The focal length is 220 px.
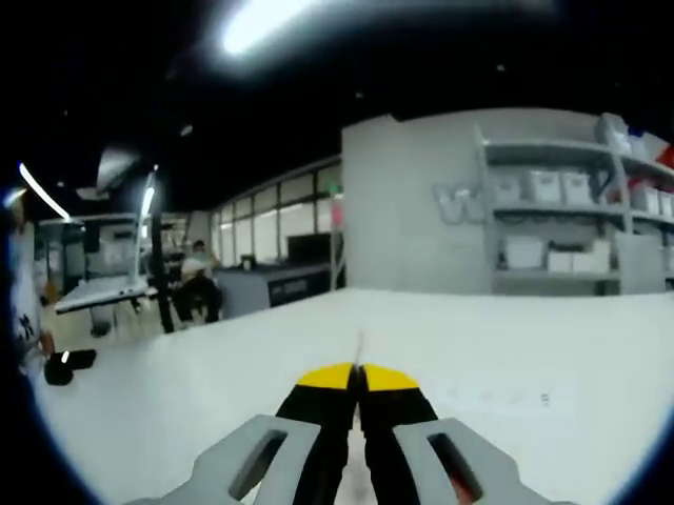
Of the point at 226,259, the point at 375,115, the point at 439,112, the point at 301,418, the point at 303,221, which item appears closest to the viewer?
the point at 301,418

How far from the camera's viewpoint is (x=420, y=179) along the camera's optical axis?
2263 mm

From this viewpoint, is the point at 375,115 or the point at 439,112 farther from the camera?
the point at 375,115

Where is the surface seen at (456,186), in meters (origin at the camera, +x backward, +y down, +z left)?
(-2.059, -0.780, -1.113)

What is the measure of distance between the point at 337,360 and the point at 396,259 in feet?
7.112

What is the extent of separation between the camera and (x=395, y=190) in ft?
7.953

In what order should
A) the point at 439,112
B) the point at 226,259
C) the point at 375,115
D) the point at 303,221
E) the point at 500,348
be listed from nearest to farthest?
the point at 500,348 → the point at 439,112 → the point at 375,115 → the point at 303,221 → the point at 226,259

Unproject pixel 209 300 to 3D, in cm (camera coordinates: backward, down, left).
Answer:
(-229.2, 47.7, 171.3)

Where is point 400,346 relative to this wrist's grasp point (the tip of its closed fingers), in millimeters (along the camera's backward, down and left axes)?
(-282, 113, -88)

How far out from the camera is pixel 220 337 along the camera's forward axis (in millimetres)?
446

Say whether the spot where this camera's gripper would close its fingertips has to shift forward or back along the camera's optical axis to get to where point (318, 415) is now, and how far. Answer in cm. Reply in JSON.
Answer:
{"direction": "back", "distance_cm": 6.3}

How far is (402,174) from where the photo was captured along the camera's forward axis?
2.367 m

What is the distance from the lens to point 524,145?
1.263m

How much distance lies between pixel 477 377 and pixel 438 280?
2089 mm

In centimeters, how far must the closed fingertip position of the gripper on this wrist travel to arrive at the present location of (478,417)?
19.4

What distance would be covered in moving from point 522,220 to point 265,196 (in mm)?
4299

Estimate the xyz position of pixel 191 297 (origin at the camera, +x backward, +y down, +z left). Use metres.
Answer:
(-2.153, 0.432, 1.902)

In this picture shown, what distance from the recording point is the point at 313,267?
8.469 ft

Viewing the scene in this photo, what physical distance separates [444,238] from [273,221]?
3.157 m

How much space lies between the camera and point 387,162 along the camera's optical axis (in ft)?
8.056

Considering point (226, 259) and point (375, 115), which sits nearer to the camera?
point (375, 115)

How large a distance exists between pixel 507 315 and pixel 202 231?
19.377 ft

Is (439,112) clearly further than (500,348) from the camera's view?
Yes

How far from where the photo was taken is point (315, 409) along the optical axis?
2.66 inches

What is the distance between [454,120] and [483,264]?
5.478 ft

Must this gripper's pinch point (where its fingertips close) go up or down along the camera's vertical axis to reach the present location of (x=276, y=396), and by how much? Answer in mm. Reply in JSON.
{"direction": "down", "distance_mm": 130}

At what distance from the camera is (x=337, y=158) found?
3120 millimetres
